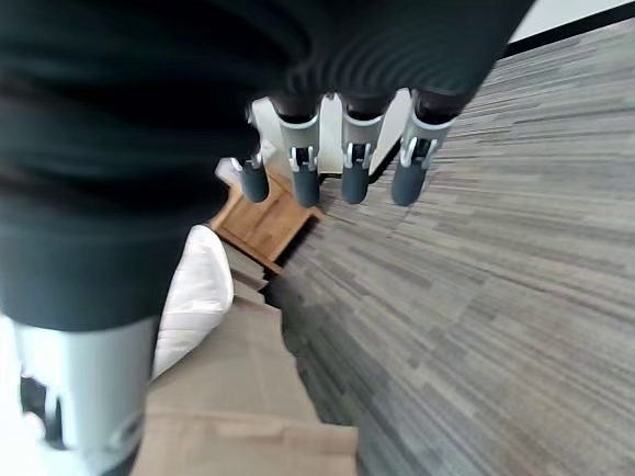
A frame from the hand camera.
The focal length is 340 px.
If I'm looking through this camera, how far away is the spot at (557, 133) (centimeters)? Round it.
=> 91 centimeters.
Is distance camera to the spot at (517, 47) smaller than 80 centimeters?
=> No.
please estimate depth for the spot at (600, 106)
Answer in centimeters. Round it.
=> 86 centimeters.
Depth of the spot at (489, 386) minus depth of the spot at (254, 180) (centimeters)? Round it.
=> 48 centimeters.
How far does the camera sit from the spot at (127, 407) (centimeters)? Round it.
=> 7 centimeters.
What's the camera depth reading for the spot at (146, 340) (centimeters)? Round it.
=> 7 centimeters.
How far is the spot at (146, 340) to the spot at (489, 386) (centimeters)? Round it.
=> 72 centimeters.
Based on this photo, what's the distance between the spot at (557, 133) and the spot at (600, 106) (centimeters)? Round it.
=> 9 centimeters.
